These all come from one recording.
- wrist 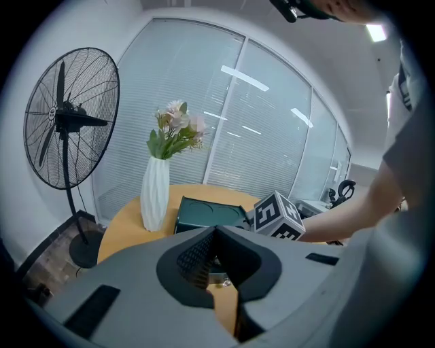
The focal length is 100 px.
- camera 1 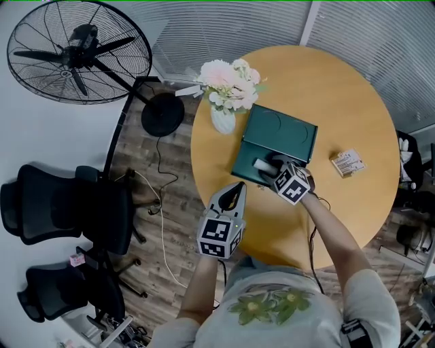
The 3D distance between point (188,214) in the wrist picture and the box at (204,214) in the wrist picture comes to 5.1 centimetres.
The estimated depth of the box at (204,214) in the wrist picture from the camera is 31.2 centimetres.
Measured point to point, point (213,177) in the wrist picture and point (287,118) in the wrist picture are 100.4 centimetres apart.
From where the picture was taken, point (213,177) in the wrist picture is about 86.8 centimetres away.
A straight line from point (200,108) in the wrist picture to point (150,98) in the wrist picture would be 41.0 centimetres long.
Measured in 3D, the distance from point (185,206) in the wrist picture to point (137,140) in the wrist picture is 72.1 centimetres.
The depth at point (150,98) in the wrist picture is 60.6 centimetres.
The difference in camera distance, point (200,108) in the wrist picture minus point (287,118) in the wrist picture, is -18.7 centimetres.
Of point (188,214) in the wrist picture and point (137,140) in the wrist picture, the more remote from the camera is point (137,140) in the wrist picture.
